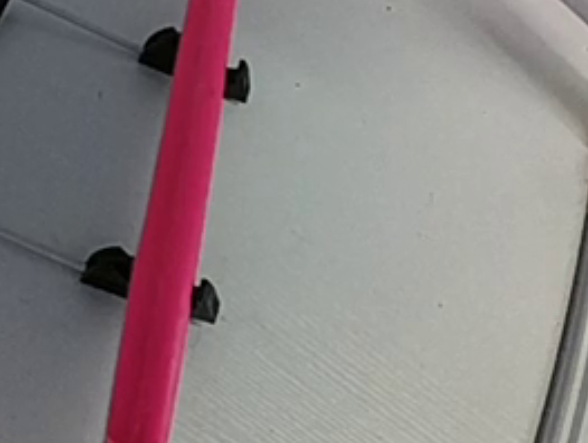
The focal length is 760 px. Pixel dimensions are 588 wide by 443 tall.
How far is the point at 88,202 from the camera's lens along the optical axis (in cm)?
41.6

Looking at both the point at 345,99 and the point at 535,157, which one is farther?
the point at 535,157

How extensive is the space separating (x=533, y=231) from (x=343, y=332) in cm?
21.6

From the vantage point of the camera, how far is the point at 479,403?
1.633 ft

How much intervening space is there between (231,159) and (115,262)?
0.110 m

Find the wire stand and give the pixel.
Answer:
(7, 142)

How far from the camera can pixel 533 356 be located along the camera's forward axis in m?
0.541

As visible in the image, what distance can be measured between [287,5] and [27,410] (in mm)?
357

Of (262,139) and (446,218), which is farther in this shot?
(446,218)

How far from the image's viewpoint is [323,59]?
0.557 meters

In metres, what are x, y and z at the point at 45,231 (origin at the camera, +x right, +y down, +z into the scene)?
(-0.133, 0.007, 0.395)

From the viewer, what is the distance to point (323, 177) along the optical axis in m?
0.509

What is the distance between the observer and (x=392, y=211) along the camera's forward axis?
52.6 centimetres

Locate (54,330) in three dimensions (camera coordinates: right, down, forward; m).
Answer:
(-0.121, 0.058, 0.377)

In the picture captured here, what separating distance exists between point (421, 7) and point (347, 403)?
0.364 m

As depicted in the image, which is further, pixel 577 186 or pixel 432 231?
pixel 577 186

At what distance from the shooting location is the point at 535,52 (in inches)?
28.17

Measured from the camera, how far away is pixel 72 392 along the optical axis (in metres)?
0.369
